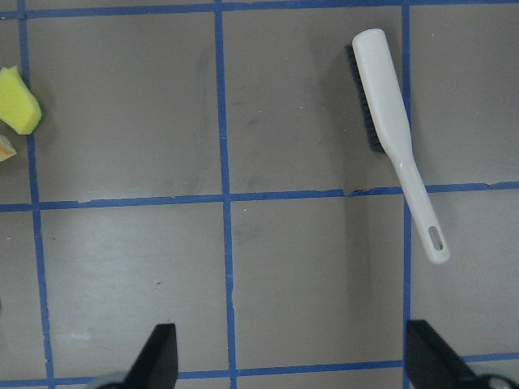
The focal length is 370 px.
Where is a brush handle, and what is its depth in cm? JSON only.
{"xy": [422, 211], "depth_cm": 41.9}
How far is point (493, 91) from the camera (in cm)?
48.6
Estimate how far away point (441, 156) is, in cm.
49.2
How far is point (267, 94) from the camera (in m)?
0.477
